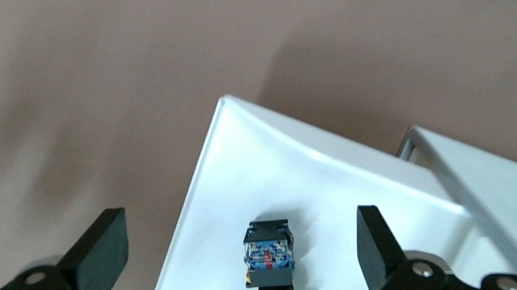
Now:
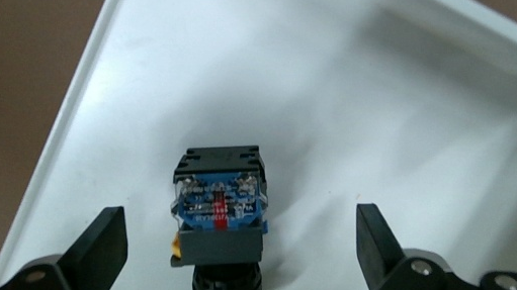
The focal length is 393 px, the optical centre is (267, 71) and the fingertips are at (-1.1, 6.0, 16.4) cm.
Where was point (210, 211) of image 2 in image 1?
[263, 260]
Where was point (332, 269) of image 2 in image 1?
[339, 285]
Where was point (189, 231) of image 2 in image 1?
[253, 270]
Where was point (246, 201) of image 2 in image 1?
[280, 254]
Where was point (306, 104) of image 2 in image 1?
[310, 197]
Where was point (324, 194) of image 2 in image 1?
[328, 244]
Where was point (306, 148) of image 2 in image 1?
[314, 219]
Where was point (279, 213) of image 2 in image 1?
[303, 255]
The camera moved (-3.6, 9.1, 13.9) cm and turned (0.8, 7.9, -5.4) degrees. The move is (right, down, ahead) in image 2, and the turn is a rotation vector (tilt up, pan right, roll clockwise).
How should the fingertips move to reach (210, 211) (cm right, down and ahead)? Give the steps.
Same point in image 1: (263, 260)
Lens distortion: small
Corrected for the turn = (263, 260) rotated by (-0.8, -7.9, 5.4) degrees = (190, 266)
Parallax in y = 266 − 211 = 55 px
Pixels from centre = 266 − 71 = 195 px
Depth = (focal length × move down − pixels from centre × move ahead) / parallax = (393 × 9.1 − 195 × 13.9) / 55 = (3576.3 − 2710.5) / 55 = 865.8 / 55 = 15.7 cm
Right of the camera = (x − centre x) × depth / focal length = (210 − 267) × 15.7 / 393 = -2.3 cm
Down from the camera = (y − centre y) × depth / focal length = (211 − 71) × 15.7 / 393 = 5.6 cm
From the fingertips = (right, down, depth) − fingertips = (-2.3, 5.6, 15.7) − (-1.1, 6.0, 16.4) = (-1.2, -0.4, -0.7) cm
Is that point where the fingertips would close? yes
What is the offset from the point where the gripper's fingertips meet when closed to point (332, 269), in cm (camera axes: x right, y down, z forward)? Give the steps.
Same point in image 1: (339, 285)
Lens distortion: small
Corrected for the turn = (339, 285) rotated by (-0.8, -7.9, 5.4) degrees = (264, 293)
Parallax in x = 264 − 332 = -68 px
Pixels from centre = 264 − 267 = -3 px
Depth = (focal length × move right − pixels from centre × move ahead) / parallax = (393 × (-3.6) − (-3) × 13.9) / (-68) = (-1414.8 − (-41.7)) / (-68) = -1373.1 / (-68) = 20.2 cm
Right of the camera = (x − centre x) × depth / focal length = (332 − 267) × 20.2 / 393 = 3.3 cm
Down from the camera = (y − centre y) × depth / focal length = (269 − 71) × 20.2 / 393 = 10.2 cm
From the fingertips = (right, down, depth) − fingertips = (3.3, 10.2, 20.2) − (-1.1, 6.0, 16.4) = (4.4, 4.2, 3.8) cm
Is that point where the fingertips would close? no
